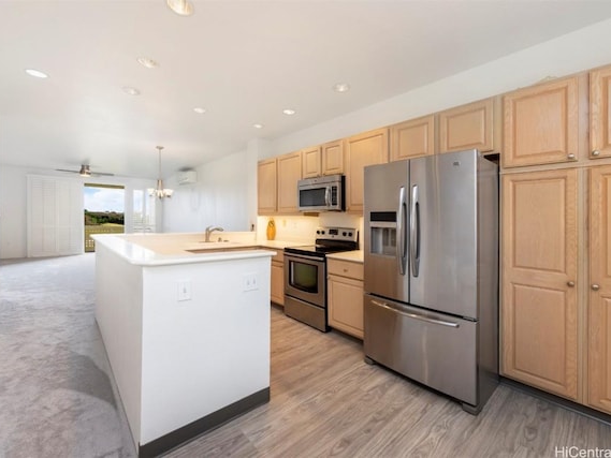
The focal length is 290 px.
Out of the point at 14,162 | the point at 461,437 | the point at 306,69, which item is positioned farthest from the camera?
the point at 14,162

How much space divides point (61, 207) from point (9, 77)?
7.15 metres

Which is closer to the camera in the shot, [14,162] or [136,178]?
[14,162]

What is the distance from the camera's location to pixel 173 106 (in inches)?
145

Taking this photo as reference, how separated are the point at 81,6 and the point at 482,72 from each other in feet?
10.7

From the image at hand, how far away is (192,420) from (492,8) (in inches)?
129

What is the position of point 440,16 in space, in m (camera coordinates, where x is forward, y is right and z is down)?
(2.06, 0.96, -1.51)

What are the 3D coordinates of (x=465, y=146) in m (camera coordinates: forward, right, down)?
(2.43, 1.33, -0.69)

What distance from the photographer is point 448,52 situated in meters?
2.51

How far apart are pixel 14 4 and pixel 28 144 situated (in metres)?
5.11

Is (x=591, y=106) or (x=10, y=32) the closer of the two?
(x=591, y=106)

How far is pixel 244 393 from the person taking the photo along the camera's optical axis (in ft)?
6.27

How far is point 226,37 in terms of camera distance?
2255 mm

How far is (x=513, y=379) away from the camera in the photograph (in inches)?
86.6

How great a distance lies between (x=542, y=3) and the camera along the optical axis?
77.5 inches

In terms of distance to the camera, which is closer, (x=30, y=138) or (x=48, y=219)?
(x=30, y=138)

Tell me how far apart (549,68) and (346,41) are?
1.66 m

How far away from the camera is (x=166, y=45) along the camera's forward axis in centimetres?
234

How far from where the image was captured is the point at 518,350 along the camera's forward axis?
215cm

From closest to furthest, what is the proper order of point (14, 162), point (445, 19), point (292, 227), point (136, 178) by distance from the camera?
point (445, 19), point (292, 227), point (14, 162), point (136, 178)

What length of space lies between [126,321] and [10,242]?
30.6 feet

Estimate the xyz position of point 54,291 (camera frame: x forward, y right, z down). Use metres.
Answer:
(4.82, -4.30, 1.07)

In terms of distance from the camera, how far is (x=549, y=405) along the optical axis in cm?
205
